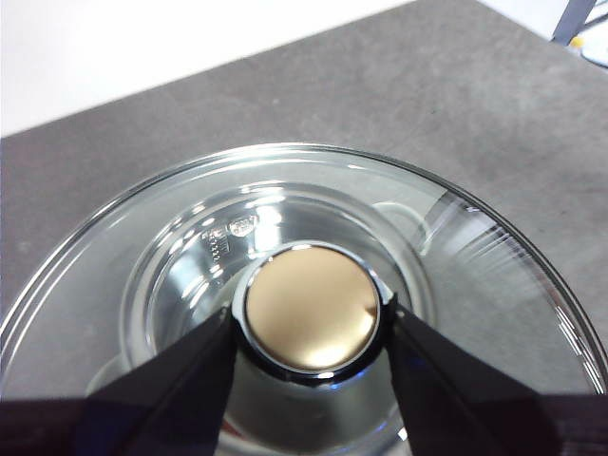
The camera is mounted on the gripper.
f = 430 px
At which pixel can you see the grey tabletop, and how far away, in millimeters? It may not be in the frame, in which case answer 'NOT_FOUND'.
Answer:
(398, 104), 719 mm
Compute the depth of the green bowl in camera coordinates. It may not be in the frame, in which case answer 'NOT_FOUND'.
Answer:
NOT_FOUND
